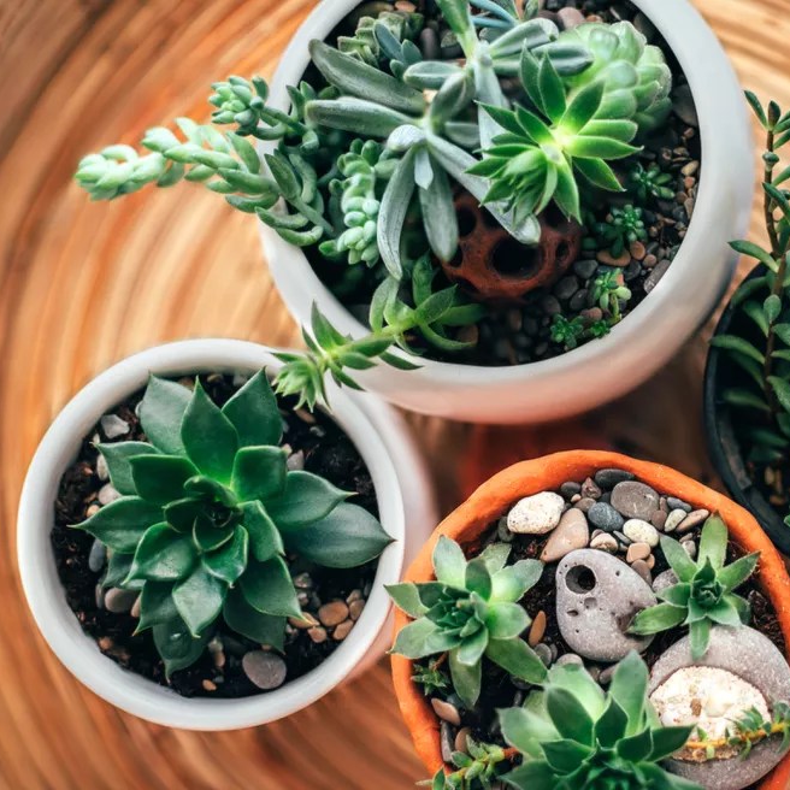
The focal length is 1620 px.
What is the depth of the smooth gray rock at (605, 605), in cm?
45.4
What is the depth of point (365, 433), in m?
0.486
